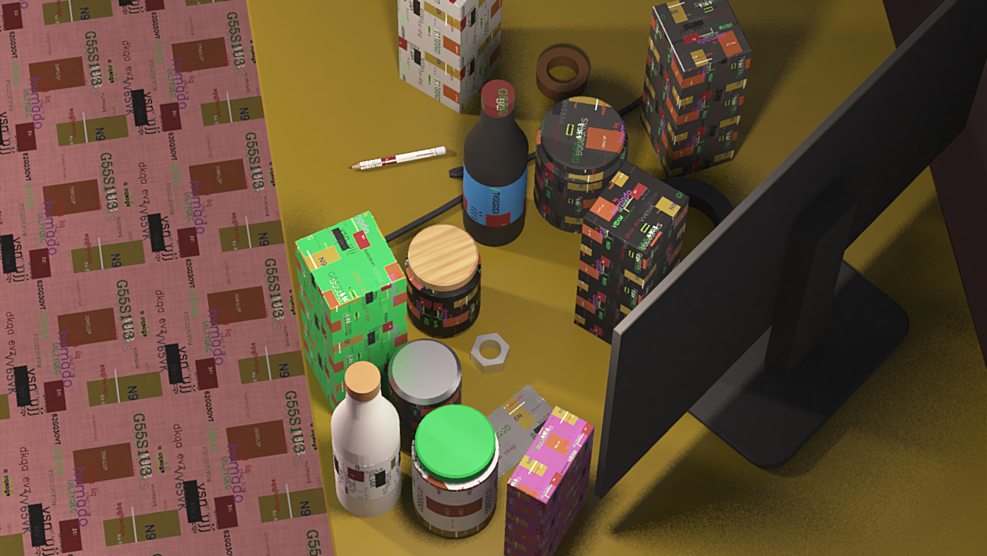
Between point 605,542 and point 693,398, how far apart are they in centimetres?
16.1

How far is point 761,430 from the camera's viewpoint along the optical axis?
2638mm

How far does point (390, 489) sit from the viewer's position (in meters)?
2.565

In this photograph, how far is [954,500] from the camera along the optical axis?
103.08 inches

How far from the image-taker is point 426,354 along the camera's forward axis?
8.346 feet

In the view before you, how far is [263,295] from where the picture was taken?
3752 mm

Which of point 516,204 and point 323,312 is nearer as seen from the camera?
point 323,312

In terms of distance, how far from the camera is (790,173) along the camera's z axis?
232.3 centimetres

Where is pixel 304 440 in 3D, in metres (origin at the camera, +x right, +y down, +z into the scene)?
(-0.243, 0.209, 3.655)

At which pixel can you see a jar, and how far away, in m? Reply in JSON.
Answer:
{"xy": [443, 281], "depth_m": 2.595}

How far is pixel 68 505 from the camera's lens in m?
3.607

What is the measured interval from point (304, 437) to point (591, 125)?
1.111 meters

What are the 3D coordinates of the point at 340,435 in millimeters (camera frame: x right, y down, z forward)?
(-133, 137, 2477)

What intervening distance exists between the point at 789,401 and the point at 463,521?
1.094 ft

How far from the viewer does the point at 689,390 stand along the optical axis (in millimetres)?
2518

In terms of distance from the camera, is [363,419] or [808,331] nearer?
[363,419]

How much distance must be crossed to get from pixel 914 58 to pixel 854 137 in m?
0.083
